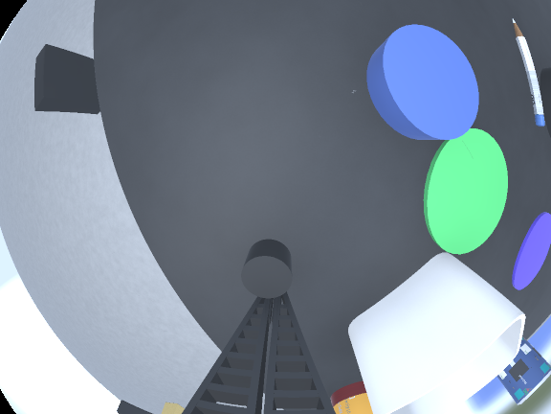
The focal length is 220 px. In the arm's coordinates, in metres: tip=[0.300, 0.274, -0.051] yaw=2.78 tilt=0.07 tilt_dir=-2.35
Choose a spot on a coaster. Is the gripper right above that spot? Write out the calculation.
Coaster: at (465, 192)
Where the gripper would land: (275, 282)
Gap right in the picture ≈ 0.119 m
Gap up in the picture ≈ 0.059 m
Picture right, in the arm's axes = (cos(yaw), sin(yaw)) = (cos(2.78), sin(2.78)) = (-0.935, 0.354)
Picture up, in the arm's axes = (-sin(yaw), cos(yaw)) = (-0.354, -0.935)
Move = gap right * picture right + gap up * picture up = 0.119 * (-0.935, 0.354) + 0.059 * (-0.354, -0.935) = (-0.132, -0.013) m
Goal = tip + move = (0.300, 0.274) + (-0.132, -0.013) = (0.168, 0.261) m
Distance to move = sqrt((-0.132)^2 + (-0.013)^2) = 0.133 m
Lined up (within 0.02 m)? 0.133 >= 0.02, so no
